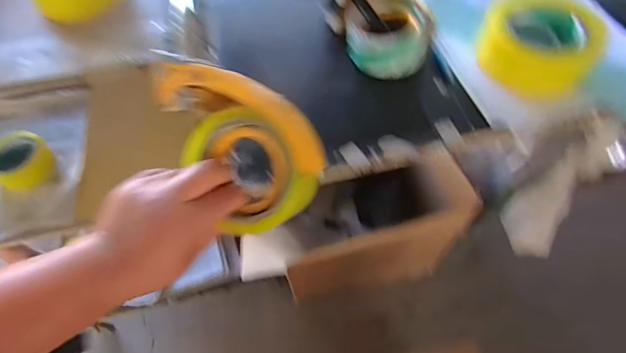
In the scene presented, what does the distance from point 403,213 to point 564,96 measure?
0.67 m

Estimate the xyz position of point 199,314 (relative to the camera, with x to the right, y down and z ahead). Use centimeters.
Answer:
(-34.2, 41.0, 111.8)

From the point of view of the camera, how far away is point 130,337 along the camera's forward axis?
107.0 cm

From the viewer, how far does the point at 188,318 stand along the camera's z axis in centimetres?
111.1

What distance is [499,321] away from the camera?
1.13 m

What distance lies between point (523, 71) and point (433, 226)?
0.47m

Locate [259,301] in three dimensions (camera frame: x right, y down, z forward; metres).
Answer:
(-0.161, 0.363, 1.106)

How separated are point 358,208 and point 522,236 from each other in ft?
1.58

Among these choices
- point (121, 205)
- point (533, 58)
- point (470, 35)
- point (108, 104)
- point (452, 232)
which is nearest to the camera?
point (121, 205)

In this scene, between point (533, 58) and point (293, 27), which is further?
point (293, 27)

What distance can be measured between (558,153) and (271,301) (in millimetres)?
787

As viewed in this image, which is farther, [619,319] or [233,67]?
[619,319]

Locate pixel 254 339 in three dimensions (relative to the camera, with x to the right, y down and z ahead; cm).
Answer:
(-17.0, 46.3, 107.9)

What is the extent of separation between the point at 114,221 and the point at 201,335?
0.95 metres

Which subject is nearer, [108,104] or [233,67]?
[233,67]

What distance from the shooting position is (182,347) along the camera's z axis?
1.09 metres

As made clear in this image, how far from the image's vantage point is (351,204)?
3.878ft

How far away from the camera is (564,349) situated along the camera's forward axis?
993 millimetres

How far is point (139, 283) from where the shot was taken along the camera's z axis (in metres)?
0.28

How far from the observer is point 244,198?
1.020 ft

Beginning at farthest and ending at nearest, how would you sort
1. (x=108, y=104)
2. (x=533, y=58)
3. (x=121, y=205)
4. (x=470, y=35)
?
(x=108, y=104)
(x=470, y=35)
(x=533, y=58)
(x=121, y=205)

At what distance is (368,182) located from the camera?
115.9cm

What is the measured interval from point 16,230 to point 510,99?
780 millimetres
